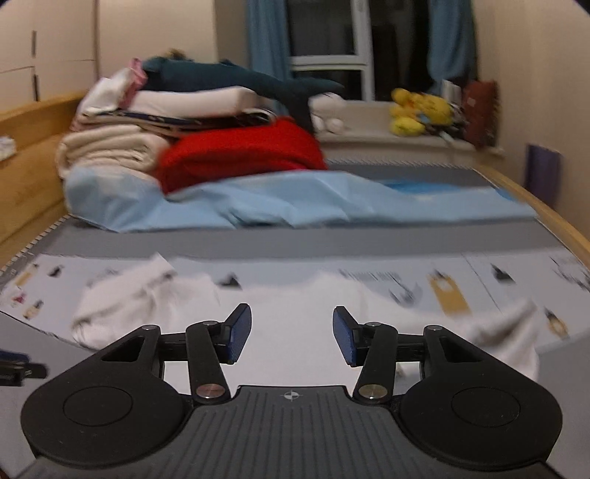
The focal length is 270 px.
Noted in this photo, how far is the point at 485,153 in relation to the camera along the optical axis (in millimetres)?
1105

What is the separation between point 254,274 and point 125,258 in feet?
1.334

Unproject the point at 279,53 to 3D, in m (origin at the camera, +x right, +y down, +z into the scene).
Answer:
(-0.095, -1.314, 1.542)

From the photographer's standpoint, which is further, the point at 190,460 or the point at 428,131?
the point at 428,131

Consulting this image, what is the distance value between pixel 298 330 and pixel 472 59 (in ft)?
6.532

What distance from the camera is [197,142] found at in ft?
2.670

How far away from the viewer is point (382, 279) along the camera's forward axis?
0.528 metres

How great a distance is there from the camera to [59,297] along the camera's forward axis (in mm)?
520

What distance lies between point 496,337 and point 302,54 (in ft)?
7.104

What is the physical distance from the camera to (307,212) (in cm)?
74.9

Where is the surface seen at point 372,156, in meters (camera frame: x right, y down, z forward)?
(0.380, -0.433, 1.238)

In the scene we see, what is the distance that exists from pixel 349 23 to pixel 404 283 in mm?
2063

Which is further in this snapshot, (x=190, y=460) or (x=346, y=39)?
(x=346, y=39)

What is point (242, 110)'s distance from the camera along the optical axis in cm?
83.7

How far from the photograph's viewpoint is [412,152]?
3.922 feet

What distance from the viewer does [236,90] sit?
0.793 meters

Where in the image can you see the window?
[332, 44]

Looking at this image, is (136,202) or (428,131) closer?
(136,202)
